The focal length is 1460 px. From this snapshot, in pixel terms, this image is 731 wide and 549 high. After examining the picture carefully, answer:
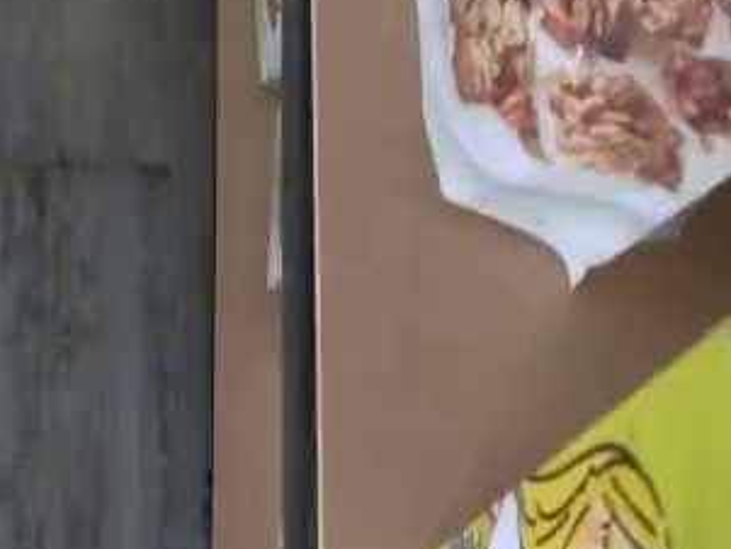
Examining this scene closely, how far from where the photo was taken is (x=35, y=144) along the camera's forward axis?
110.2 centimetres

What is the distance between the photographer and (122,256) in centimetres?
107.7

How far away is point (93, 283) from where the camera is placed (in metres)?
1.067

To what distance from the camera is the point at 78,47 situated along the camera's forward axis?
3.731ft

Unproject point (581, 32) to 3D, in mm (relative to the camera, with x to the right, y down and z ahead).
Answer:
(38, -42, 255)

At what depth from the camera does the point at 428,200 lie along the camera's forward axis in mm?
317

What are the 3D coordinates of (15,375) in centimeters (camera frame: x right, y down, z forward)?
(-24.0, 7.0, 103.3)

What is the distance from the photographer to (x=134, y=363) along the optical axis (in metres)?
1.047

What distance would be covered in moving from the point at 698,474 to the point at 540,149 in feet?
0.442

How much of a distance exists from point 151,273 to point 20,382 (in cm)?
12.0

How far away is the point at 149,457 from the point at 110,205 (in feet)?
0.633

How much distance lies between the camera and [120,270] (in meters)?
1.073

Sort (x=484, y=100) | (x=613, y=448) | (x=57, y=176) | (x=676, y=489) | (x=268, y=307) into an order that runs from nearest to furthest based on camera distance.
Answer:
(x=676, y=489)
(x=613, y=448)
(x=484, y=100)
(x=268, y=307)
(x=57, y=176)

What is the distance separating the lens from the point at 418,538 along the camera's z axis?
288 mm

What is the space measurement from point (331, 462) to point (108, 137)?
2.794 ft

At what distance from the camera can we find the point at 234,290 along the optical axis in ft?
3.298

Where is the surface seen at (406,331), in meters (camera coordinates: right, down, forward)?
(0.009, 0.012, 0.304)

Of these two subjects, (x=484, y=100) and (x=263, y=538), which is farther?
(x=263, y=538)

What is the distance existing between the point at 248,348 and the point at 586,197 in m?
0.715

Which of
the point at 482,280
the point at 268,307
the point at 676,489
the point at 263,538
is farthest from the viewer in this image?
the point at 268,307

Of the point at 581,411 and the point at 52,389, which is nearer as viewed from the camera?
the point at 581,411

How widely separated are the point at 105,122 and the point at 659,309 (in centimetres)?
85.0
